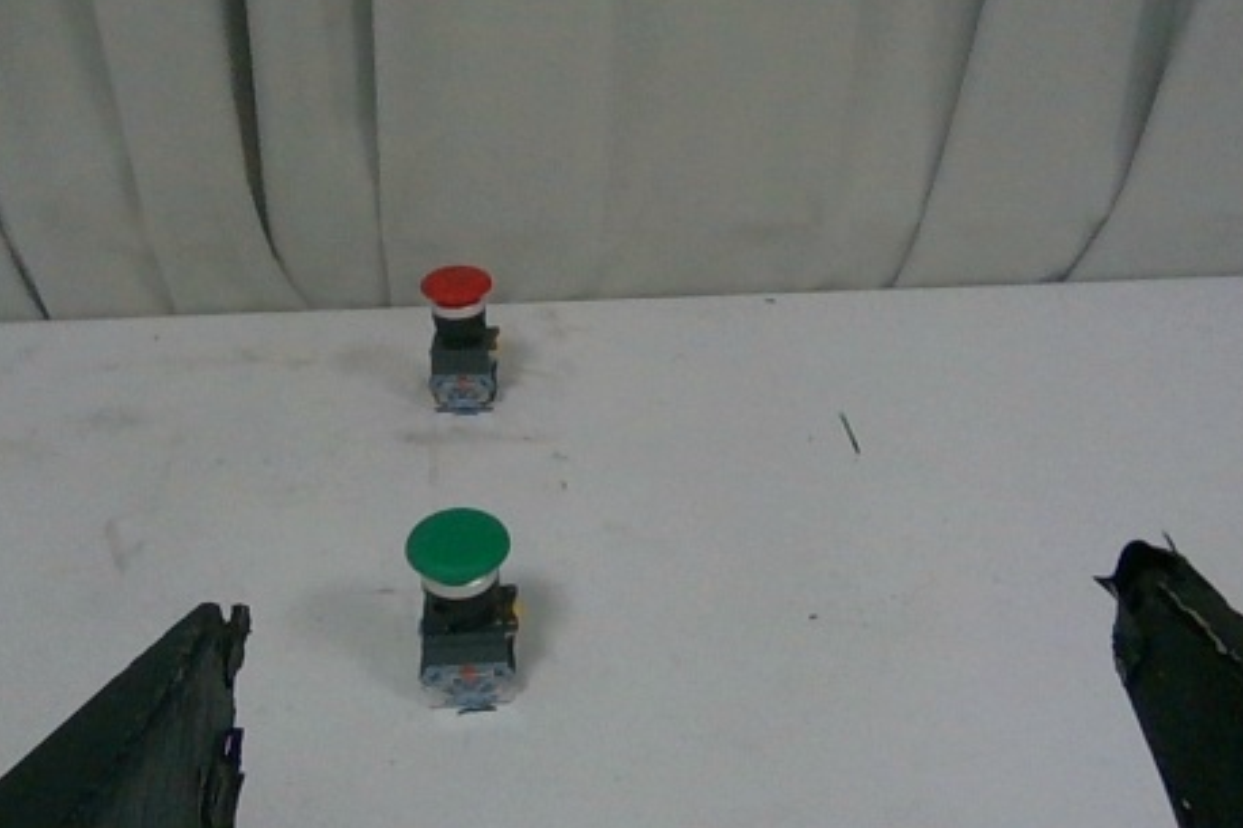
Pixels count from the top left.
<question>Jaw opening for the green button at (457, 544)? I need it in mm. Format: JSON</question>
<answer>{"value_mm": 36}</answer>
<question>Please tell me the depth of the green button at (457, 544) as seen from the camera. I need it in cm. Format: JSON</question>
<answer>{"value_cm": 39.8}</answer>
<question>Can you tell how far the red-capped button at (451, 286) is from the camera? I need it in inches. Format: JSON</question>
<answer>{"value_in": 22.9}</answer>
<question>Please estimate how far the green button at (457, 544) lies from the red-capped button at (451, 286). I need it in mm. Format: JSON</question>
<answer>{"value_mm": 213}</answer>
